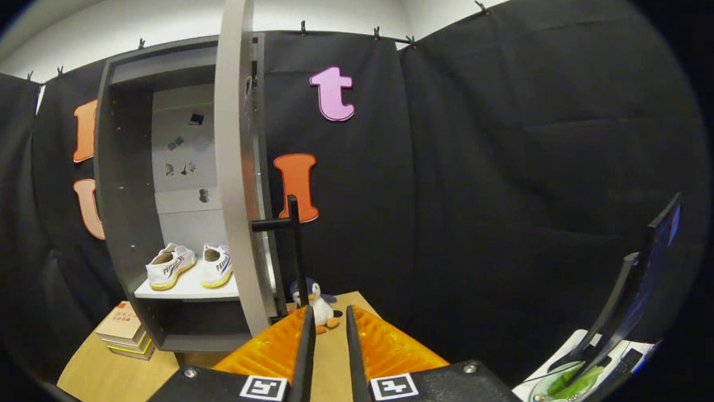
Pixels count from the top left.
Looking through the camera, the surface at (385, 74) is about 1053 millimetres away.
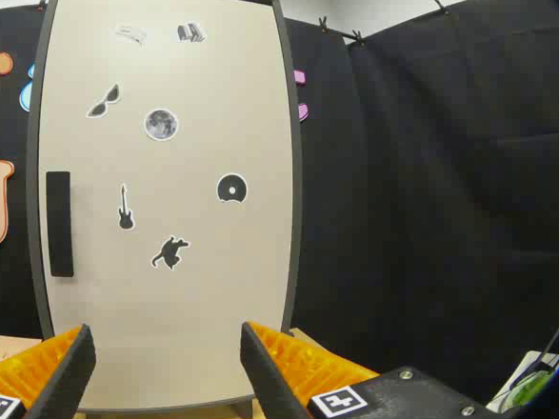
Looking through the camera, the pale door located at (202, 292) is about 390 millimetres away.
